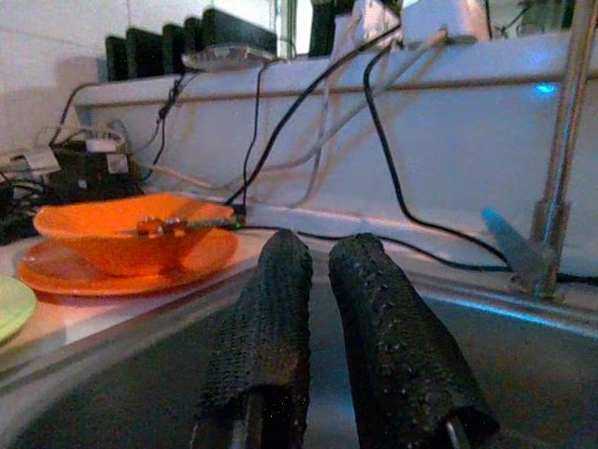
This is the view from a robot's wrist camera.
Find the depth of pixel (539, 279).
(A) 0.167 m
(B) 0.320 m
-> B
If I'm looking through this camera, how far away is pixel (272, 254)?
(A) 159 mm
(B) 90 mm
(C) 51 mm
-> B
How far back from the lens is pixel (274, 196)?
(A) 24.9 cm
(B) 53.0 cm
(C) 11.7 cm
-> B
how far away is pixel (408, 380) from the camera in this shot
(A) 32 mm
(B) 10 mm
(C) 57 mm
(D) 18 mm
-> C
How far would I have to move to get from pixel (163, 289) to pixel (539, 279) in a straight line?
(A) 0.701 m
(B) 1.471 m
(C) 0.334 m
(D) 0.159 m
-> C
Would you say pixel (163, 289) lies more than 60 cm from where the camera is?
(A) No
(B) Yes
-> A
